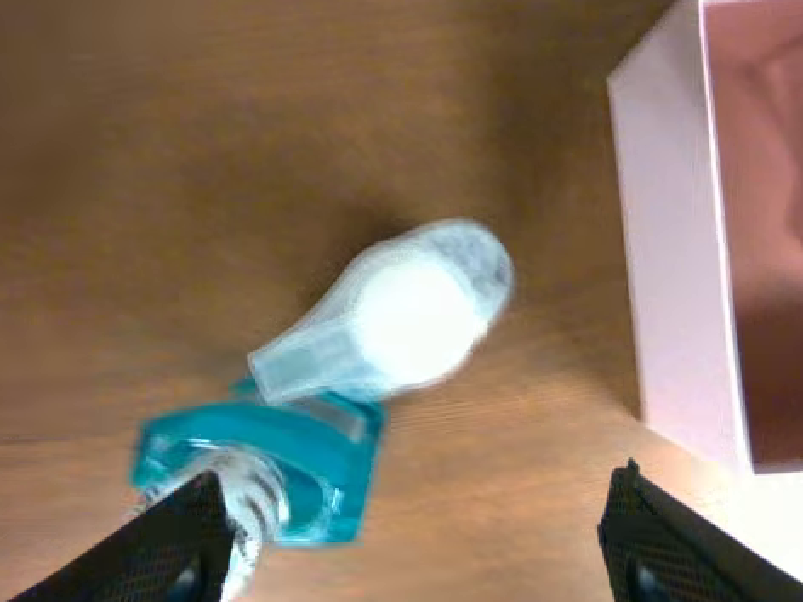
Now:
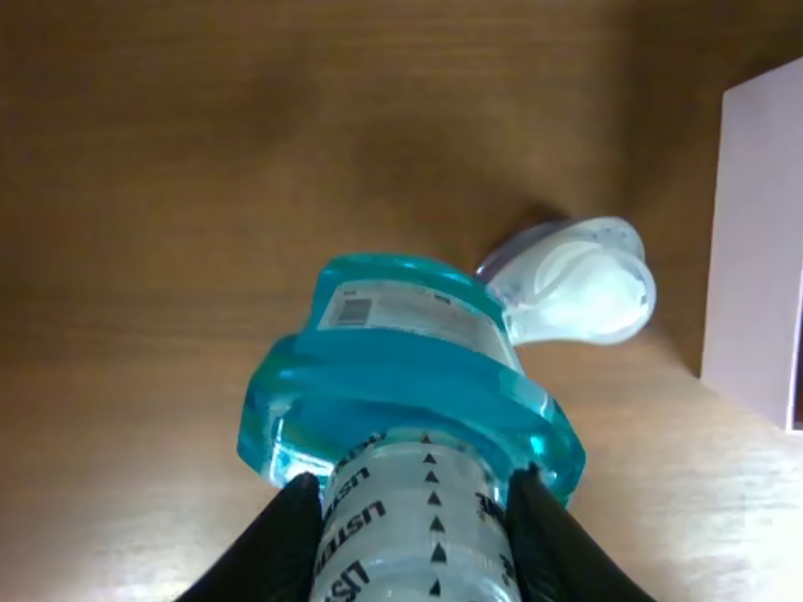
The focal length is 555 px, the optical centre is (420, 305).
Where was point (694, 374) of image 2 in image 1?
[637, 418]
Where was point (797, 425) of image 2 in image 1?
[761, 471]
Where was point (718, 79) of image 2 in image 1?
[600, 64]
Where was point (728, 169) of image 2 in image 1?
[627, 160]
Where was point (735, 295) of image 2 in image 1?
[657, 307]
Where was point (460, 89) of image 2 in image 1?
[301, 105]
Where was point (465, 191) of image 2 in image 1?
[320, 222]
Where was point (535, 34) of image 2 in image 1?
[380, 36]
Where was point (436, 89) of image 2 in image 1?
[273, 108]
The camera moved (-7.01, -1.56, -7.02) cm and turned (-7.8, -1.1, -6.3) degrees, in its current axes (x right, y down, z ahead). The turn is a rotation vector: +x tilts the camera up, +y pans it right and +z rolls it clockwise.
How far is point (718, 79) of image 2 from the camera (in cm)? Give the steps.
Match in image 1: (600, 64)
Lens distortion: small
Corrected for the turn = (600, 64) rotated by (7.8, 1.1, 6.3) degrees = (657, -10)
Shift in y = -10 - 79 = -89 px
Pixels from centre = -10 - 305 = -315 px
Depth = (focal length * move down - pixels from centre * move ahead) / shift = (555 * (-1.56) - (-315) * (-7.02)) / (-89) = (-865.8 - 2211.3) / (-89) = -3077.1 / (-89) = 34.6 cm
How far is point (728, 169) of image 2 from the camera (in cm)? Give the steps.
Match in image 1: (627, 160)
Lens distortion: small
Corrected for the turn = (627, 160) rotated by (7.8, 1.1, 6.3) degrees = (668, 100)
Shift in y = 100 - 169 = -69 px
Pixels from centre = 100 - 305 = -205 px
Depth = (focal length * move down - pixels from centre * move ahead) / shift = (555 * (-1.56) - (-205) * (-7.02)) / (-69) = (-865.8 - 1439.1) / (-69) = -2304.9 / (-69) = 33.4 cm
